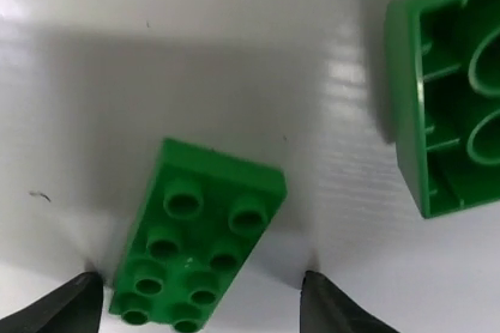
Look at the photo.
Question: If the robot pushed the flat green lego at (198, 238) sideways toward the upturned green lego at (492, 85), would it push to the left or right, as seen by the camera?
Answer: right

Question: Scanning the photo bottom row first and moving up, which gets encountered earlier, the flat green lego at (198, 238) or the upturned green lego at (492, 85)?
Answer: the flat green lego

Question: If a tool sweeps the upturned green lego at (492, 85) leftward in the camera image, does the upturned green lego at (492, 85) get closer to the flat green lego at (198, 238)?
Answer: yes

